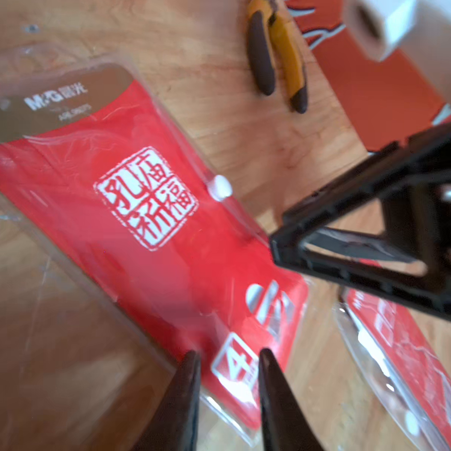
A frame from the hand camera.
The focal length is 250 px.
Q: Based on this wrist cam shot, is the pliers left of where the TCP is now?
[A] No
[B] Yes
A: [A]
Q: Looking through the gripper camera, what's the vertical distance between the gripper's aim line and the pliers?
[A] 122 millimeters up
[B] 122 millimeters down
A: [A]
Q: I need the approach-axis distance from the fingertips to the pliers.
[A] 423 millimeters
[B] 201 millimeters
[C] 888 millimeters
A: [B]
